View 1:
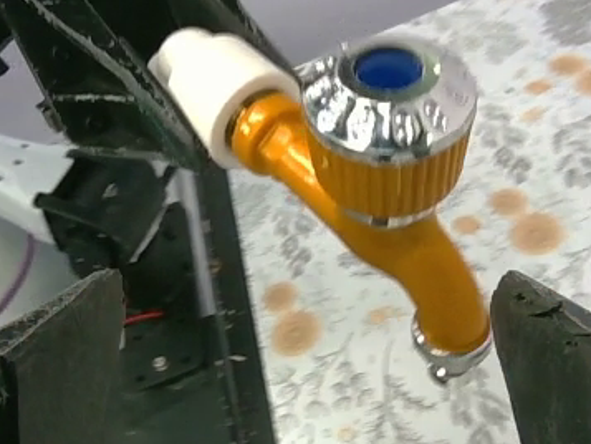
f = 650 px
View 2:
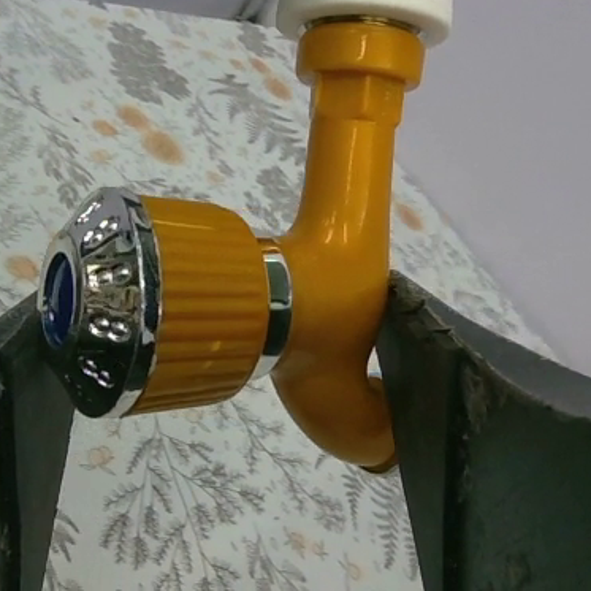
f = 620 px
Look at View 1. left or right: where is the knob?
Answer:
Right.
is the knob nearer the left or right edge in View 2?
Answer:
Left.
